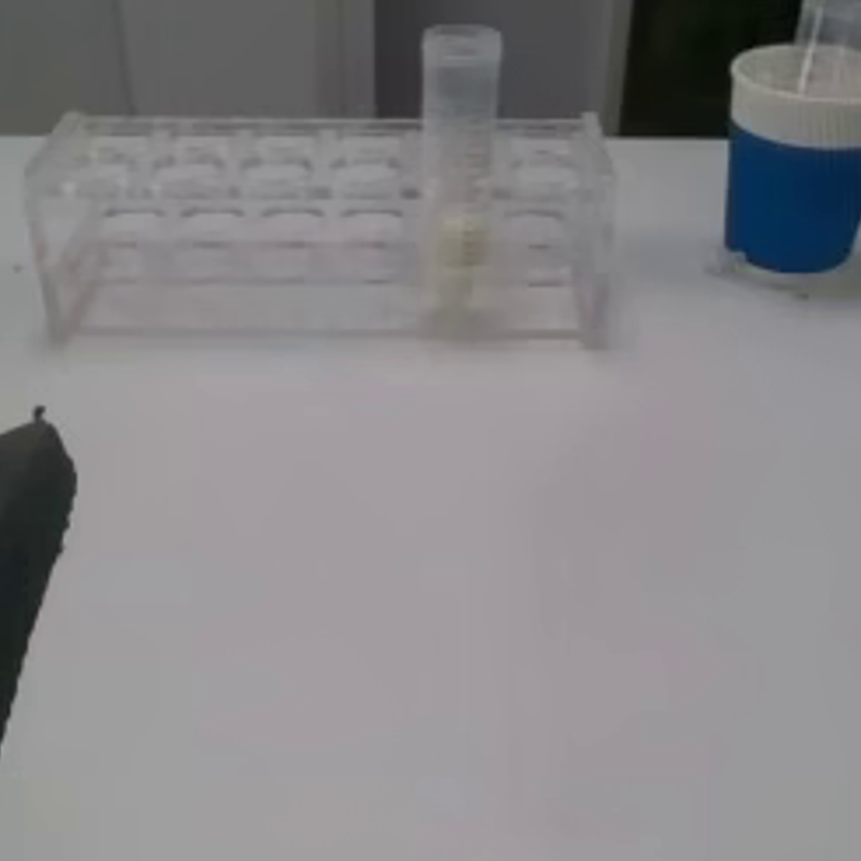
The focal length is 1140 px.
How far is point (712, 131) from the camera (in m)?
2.381
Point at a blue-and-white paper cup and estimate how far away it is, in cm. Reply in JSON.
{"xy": [810, 141], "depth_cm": 48.0}
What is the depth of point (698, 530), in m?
0.386
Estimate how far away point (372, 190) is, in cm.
49.9
